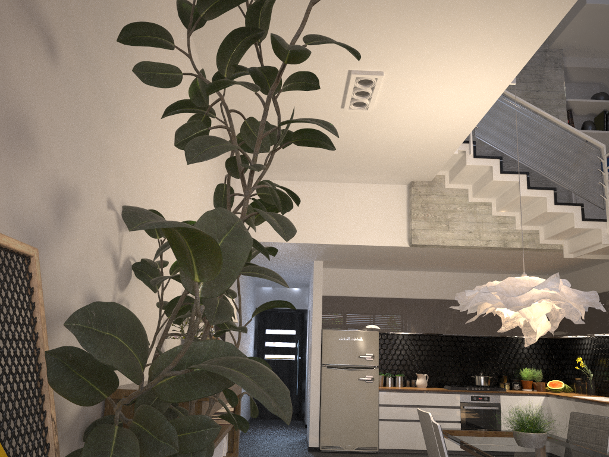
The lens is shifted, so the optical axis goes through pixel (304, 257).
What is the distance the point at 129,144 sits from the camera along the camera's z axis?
2.46 metres

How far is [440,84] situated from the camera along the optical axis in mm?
4320

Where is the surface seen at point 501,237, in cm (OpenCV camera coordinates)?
(246, -25, 658)

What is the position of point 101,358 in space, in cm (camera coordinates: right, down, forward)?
(-33, 16, 86)

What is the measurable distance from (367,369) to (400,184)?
106 inches

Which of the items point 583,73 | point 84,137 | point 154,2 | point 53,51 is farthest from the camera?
point 583,73

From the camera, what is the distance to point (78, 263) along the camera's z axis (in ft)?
6.30

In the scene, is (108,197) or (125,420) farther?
(108,197)

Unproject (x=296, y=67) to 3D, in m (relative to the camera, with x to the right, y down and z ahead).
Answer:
(-0.06, -1.49, 4.13)

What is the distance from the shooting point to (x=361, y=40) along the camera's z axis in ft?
12.3

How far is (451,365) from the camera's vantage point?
8.31 m

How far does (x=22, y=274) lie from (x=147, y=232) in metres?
0.94

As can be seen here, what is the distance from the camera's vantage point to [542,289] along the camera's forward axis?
3843 mm

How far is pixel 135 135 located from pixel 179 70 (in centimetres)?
100

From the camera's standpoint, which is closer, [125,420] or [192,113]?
[125,420]

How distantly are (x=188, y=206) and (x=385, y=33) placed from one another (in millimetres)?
1855

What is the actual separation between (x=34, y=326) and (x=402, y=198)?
5.87 m

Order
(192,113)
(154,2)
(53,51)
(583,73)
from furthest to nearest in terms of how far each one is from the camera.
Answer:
(583,73)
(192,113)
(154,2)
(53,51)

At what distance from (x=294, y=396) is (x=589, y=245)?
22.1ft

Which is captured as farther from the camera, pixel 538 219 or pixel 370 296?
pixel 370 296

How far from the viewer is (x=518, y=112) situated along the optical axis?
19.4 feet

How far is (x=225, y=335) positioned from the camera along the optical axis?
20.5 feet

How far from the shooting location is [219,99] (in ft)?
5.25
